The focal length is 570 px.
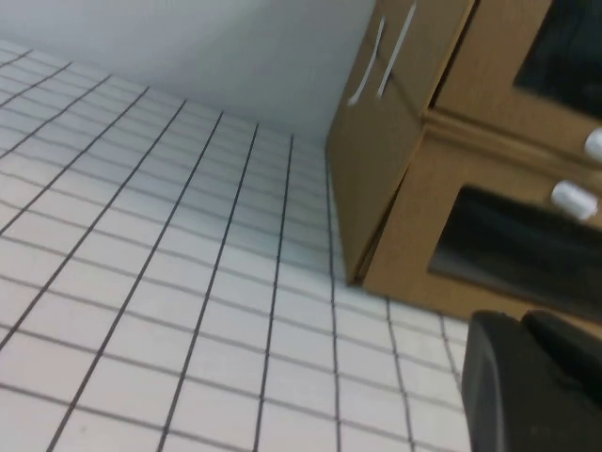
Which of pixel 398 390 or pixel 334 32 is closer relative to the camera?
pixel 398 390

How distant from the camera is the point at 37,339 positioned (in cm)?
30.9

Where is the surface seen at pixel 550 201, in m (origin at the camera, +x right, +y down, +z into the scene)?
(0.193, -0.024, 0.435)

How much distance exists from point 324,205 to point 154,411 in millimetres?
332

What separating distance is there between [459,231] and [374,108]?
156 millimetres

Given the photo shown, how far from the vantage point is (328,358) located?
1.250 ft

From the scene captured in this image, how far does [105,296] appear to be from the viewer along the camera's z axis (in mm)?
357

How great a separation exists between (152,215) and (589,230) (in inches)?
13.56

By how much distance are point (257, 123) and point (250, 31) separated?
11.3 cm

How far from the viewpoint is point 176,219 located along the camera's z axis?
0.46 m

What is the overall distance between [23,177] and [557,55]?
1.299 ft

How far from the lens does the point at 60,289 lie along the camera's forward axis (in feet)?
1.14

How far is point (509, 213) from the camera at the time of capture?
0.44 m

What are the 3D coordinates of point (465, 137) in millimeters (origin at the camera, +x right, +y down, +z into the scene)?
(120, -68, 404)

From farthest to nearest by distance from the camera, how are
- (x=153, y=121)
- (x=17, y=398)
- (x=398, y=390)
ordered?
(x=153, y=121) > (x=398, y=390) > (x=17, y=398)

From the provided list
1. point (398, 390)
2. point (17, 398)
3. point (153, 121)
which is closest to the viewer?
point (17, 398)

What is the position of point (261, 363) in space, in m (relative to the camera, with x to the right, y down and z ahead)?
(-0.021, 0.081, 0.354)

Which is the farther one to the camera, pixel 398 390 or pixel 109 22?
pixel 109 22

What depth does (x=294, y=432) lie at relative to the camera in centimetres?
31.6

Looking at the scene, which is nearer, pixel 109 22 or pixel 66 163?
pixel 66 163

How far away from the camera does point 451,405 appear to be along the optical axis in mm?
384

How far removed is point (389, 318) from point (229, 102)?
15.23 inches

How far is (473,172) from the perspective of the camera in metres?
0.42
